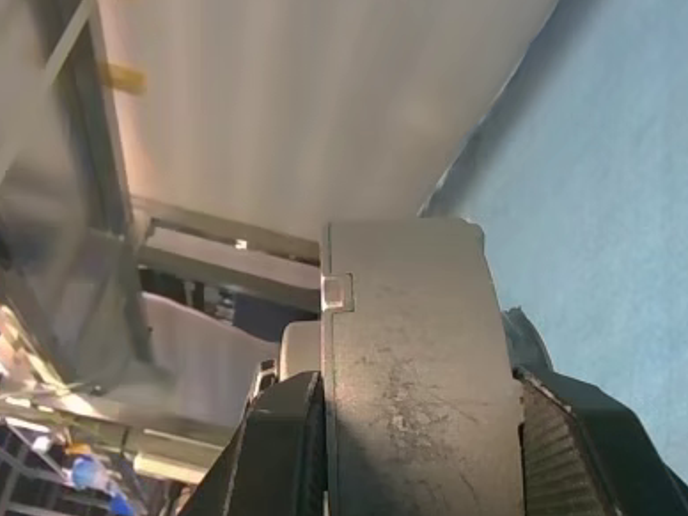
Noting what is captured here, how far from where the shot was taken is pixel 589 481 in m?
0.07

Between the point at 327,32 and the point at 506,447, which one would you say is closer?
the point at 506,447

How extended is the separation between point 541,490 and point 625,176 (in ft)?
1.15

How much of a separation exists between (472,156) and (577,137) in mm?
279

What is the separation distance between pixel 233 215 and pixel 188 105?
8.94 inches

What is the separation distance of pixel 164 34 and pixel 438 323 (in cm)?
70.1

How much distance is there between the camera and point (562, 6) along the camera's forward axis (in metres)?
0.59

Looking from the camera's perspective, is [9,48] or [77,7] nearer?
[9,48]

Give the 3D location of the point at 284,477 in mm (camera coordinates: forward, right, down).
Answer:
(69, -6, 22)

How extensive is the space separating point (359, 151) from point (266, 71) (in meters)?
0.14

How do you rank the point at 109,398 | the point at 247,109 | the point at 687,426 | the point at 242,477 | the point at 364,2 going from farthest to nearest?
the point at 109,398, the point at 247,109, the point at 364,2, the point at 687,426, the point at 242,477

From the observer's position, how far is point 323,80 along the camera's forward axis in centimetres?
74.1

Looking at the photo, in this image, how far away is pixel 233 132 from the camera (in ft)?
2.77

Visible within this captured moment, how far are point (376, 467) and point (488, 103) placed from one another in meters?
0.67

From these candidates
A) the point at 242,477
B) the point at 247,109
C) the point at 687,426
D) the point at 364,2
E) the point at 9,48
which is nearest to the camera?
the point at 242,477

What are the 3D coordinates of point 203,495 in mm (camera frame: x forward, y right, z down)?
(69, -14, 24)

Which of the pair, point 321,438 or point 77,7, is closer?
point 321,438

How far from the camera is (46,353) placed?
836mm

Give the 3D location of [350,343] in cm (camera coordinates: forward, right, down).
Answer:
(9.4, 0.1, 1.2)

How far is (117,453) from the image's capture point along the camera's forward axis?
3.436 ft

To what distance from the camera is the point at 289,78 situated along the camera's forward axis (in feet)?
2.46

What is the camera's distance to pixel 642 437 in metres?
0.07

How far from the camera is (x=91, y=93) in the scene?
0.77m
